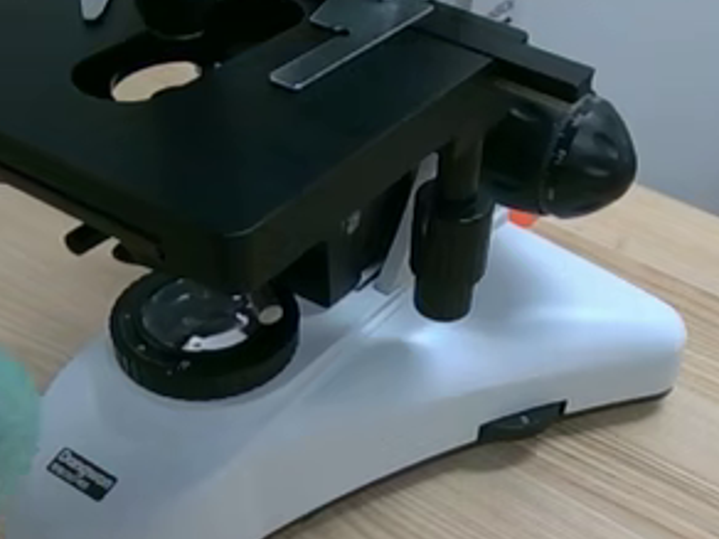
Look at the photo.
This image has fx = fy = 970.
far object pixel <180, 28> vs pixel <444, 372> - pixel <444, 372>
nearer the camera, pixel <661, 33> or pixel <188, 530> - pixel <188, 530>
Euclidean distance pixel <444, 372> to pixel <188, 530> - 11.6 centimetres
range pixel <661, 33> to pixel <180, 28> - 124.7 centimetres
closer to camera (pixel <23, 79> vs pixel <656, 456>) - pixel <23, 79>
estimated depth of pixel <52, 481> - 32.5 centimetres
